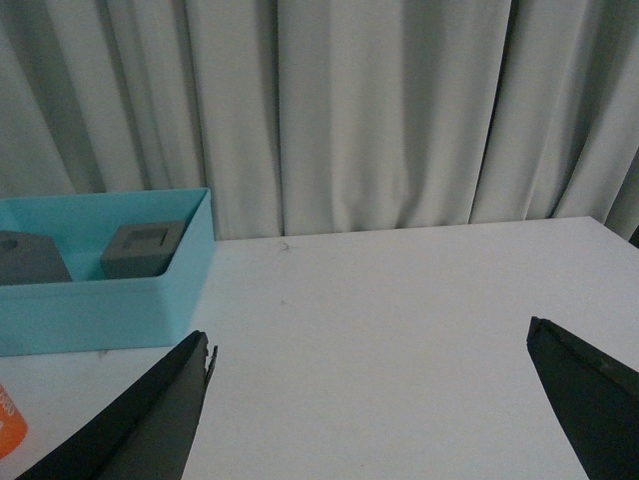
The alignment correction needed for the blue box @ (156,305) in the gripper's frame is 0.183 m left and 0.198 m down.
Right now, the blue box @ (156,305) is 0.372 m from the gripper tips.
